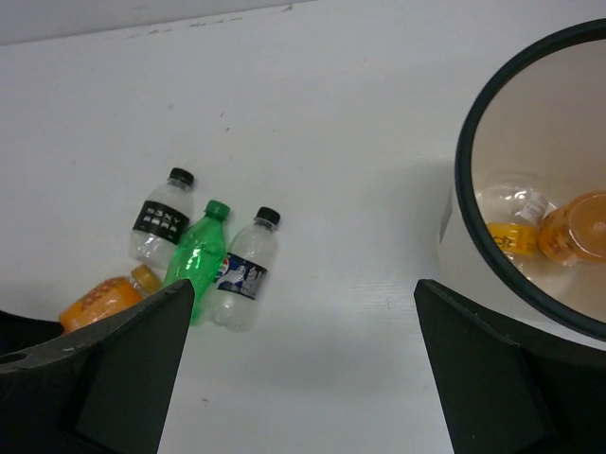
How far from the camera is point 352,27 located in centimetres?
54.6

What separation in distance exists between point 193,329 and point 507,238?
397 mm

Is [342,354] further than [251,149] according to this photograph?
No

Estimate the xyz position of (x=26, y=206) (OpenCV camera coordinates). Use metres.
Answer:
(-0.447, -0.036, 0.584)

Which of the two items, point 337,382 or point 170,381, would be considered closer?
point 170,381

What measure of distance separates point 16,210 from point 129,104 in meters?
0.246

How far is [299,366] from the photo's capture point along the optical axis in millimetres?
451

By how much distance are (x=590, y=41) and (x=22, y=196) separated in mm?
733

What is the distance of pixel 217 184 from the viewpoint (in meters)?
0.529

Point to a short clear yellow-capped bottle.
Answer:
[511,222]

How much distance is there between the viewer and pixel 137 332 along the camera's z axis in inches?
4.00

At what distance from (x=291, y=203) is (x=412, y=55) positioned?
0.882 ft

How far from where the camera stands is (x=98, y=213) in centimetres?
55.6

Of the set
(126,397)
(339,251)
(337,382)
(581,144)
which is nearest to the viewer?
(126,397)

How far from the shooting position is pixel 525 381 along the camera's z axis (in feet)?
0.242

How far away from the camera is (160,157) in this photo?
1.830 feet

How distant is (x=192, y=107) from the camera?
56.7 centimetres

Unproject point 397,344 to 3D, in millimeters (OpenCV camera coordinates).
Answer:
(105, 135, 434)

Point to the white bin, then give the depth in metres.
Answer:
[463, 189], 0.223 metres
